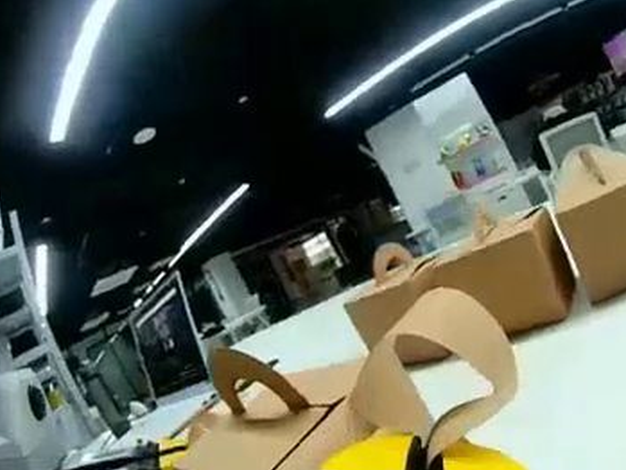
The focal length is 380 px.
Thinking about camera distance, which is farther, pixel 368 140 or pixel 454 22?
pixel 368 140

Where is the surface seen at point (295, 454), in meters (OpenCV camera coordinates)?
(-0.011, 0.075, 0.117)

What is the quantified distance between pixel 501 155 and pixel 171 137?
3.368 m

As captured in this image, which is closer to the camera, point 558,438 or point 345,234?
point 558,438

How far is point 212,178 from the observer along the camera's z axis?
4788 mm

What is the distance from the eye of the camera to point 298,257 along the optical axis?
18.299 ft

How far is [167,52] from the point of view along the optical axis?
2302mm

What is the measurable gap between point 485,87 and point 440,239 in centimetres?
266.6

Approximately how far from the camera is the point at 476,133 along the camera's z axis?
370.1 centimetres

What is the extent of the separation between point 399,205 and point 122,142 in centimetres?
394.3

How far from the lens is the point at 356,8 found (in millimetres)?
2623

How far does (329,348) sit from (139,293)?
5.931 metres

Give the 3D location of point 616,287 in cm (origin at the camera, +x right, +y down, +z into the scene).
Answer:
(23.0, 3.9, 22.1)

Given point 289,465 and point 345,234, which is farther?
point 345,234

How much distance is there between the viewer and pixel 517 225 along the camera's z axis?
0.922 ft

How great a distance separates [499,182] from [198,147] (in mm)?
3232

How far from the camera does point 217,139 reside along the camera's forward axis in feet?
12.934

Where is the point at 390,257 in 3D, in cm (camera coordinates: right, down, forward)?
(8.1, 2.4, 39.2)

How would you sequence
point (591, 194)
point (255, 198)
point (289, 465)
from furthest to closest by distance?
point (255, 198) → point (591, 194) → point (289, 465)

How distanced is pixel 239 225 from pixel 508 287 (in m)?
5.629

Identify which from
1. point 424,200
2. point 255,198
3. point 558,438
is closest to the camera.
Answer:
point 558,438

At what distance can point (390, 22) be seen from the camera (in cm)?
297.1

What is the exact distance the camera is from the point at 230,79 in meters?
3.021
